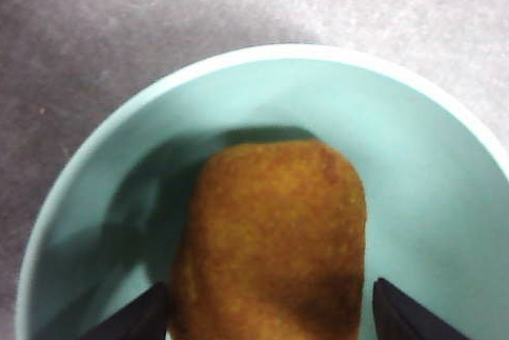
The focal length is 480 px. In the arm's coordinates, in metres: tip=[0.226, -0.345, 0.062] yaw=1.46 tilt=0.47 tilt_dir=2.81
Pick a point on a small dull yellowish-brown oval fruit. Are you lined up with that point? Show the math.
Small dull yellowish-brown oval fruit: at (270, 267)
Spot straight below the gripper: (276, 294)
Gap right in the picture ≈ -0.003 m
Gap up in the picture ≈ 0.007 m
Picture right, in the arm's axes = (cos(yaw), sin(yaw)) = (cos(1.46), sin(1.46)) = (0.111, 0.994)
Picture up, in the arm's axes = (-sin(yaw), cos(yaw)) = (-0.994, 0.111)
Move = gap right × picture right + gap up × picture up = -0.003 × (0.111, 0.994) + 0.007 × (-0.994, 0.111) = (-0.007, -0.002) m
Target = tip + move = (0.226, -0.345) + (-0.007, -0.002) = (0.219, -0.347) m
Length of the move = √((-0.007)² + (-0.002)²) = 0.007 m
Lined up (within 0.02 m)? 0.007 < 0.02, so yes
